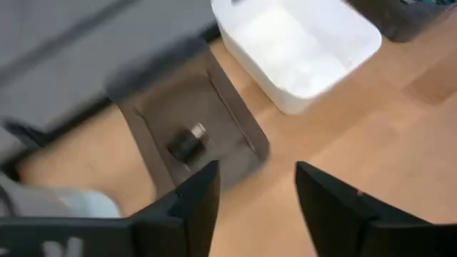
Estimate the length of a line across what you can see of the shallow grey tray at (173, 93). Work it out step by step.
True size ≈ 16.5 cm
Opposite edges: (138, 147), (240, 97)
Size in pixels = sqrt((240 - 138)^2 + (147 - 97)^2) = 114 px
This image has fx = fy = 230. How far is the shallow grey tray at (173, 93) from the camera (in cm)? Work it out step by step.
Depth = focal length * true size / size in pixels = 230 * 16.5 / 114 = 33.3 cm
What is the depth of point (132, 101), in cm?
34.8
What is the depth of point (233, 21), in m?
0.361
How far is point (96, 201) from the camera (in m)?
0.305
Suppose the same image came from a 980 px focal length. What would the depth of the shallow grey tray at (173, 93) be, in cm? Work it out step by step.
Depth = focal length * true size / size in pixels = 980 * 16.5 / 114 = 141.8 cm
